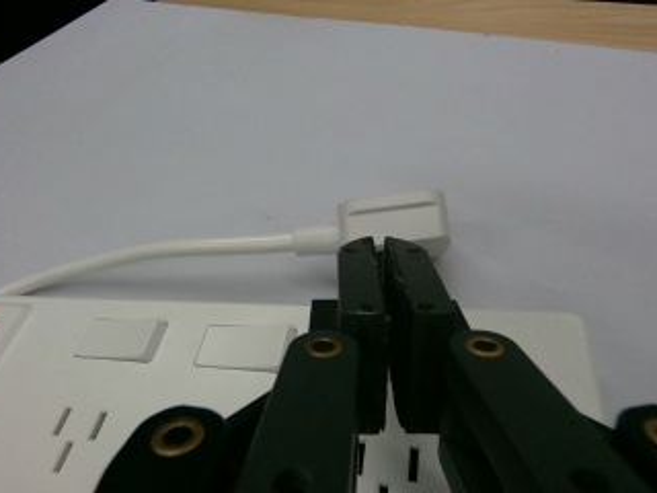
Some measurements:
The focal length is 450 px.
Now find how far the white plug @ (397, 218) is from the point at (341, 132). [inches]
Answer:
4 inches.
I'd like to know which is nearer the camera: the point at (621, 150) or the white plug @ (397, 218).
Answer:
The white plug @ (397, 218).
What distance separates the point at (5, 134) from the camera? [inches]
Answer:
13 inches.
Of the point at (284, 194) and the point at (526, 42), which sits deeper in the scene?
Answer:
The point at (526, 42).
Please report the distance between the lens and the point at (280, 278). [inches]
Answer:
7 inches.
How far is the point at (253, 239) from me, looking through this camera? [inches]
Answer:
6 inches.
